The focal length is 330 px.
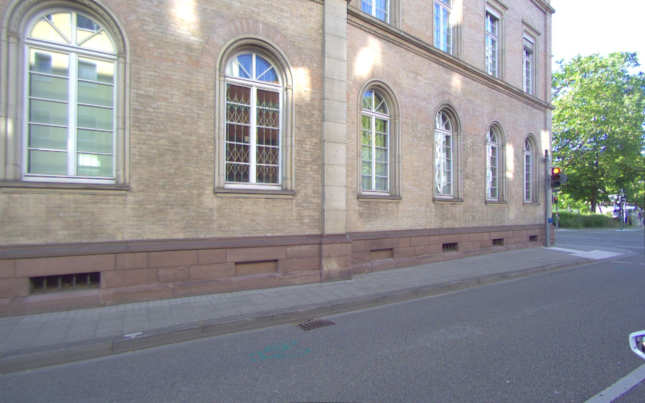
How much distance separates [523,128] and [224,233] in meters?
12.9

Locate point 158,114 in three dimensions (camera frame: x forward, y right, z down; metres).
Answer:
(5.51, -2.78, -1.44)

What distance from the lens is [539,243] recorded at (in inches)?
548

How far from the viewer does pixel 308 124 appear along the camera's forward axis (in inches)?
268

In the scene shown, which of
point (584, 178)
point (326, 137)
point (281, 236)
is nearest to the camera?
point (281, 236)

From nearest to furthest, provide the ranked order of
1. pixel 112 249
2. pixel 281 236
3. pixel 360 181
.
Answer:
pixel 112 249 < pixel 281 236 < pixel 360 181

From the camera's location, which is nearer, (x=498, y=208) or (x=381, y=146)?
(x=381, y=146)

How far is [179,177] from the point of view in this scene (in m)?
5.67

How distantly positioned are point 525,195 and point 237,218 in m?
13.1

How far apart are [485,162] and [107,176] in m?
11.6

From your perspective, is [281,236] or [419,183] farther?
[419,183]

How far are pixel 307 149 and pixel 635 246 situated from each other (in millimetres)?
15534

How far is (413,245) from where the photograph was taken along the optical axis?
906cm

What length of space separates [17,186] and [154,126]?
1995 millimetres

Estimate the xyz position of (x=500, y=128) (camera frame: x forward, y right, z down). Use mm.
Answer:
(12337, 6551, -2689)

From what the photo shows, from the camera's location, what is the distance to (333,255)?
22.7 feet

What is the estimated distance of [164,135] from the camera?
18.3ft

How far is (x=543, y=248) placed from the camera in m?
12.4

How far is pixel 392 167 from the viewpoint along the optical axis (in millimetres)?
8795

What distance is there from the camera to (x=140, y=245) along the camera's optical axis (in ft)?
17.6

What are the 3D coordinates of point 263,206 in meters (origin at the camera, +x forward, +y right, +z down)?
(6.38, -1.18, 0.05)

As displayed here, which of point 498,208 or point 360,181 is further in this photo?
point 498,208

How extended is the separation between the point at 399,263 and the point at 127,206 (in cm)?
621
